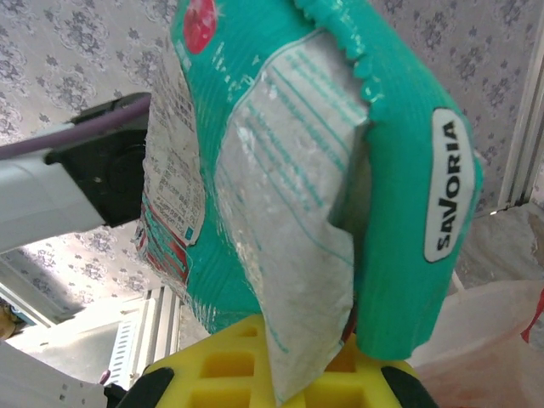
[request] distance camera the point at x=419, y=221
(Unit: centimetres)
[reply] 5.4
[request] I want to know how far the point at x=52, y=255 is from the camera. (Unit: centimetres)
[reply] 63.0
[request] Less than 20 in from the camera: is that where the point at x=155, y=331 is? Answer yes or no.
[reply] no
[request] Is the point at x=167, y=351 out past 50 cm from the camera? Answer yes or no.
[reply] yes
